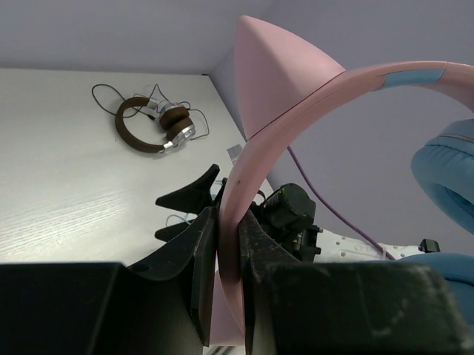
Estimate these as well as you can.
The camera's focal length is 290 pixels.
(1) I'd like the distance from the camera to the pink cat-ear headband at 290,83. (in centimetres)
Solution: 10.9 cm.
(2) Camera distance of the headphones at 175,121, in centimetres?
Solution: 74.3 cm.
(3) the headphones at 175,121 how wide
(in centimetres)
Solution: 19.6 cm.
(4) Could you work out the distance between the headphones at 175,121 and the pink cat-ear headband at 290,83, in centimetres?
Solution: 67.1 cm.
